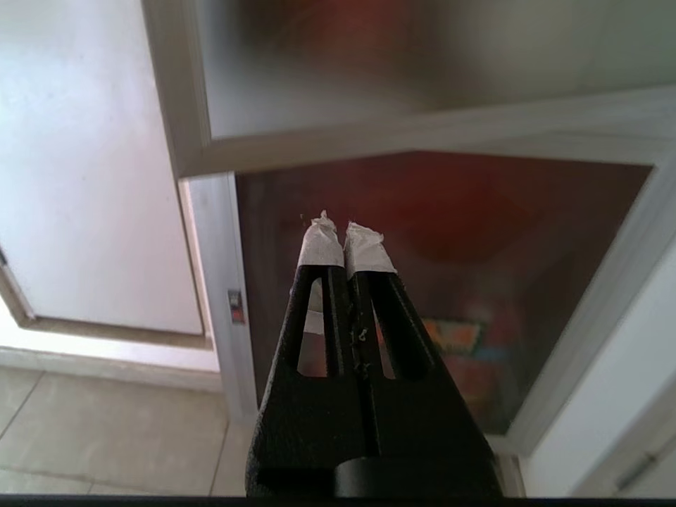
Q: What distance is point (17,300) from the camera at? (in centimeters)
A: 117.1 cm.
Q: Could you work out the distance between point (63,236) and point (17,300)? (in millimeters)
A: 313 mm.
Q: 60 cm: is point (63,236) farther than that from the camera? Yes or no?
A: Yes.
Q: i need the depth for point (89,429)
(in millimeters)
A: 1188 mm.
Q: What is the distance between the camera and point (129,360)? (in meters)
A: 1.256 m.
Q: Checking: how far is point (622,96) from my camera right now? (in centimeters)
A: 49.1 cm.
